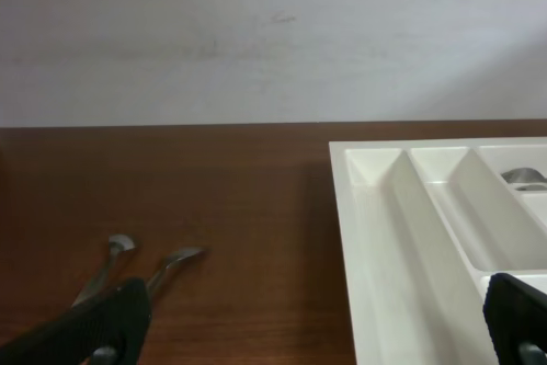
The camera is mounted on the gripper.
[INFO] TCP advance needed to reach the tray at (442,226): 186mm
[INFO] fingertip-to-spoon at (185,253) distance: 284mm
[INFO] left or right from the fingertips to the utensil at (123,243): left
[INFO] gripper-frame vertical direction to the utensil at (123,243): down
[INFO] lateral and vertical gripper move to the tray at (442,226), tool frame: right 107mm and down 110mm
